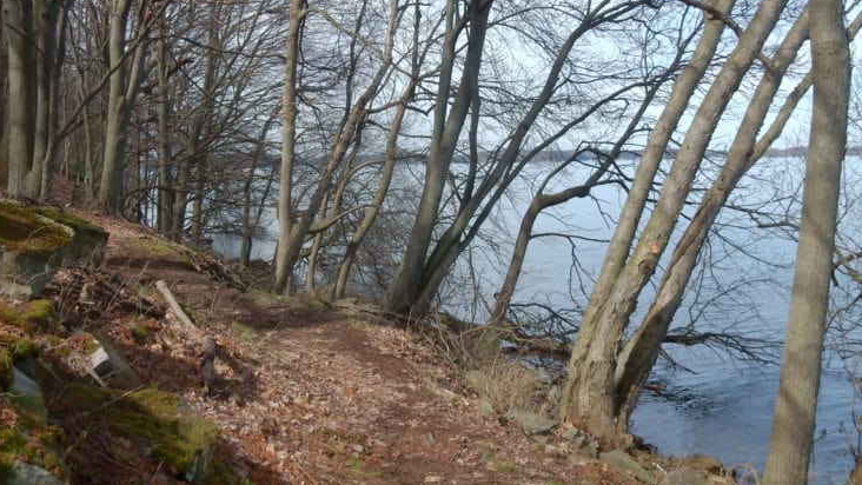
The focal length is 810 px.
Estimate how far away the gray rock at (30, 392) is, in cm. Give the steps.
Opposite edges: (12, 369), (47, 417)
Physical size ~ 26.1 cm
Size in pixels = sqrt((47 - 12)**2 + (417 - 369)**2) = 59 px
Distance from the camera = focal length * physical size / size in pixels = 810 * 26.1 / 59 = 358.3 cm
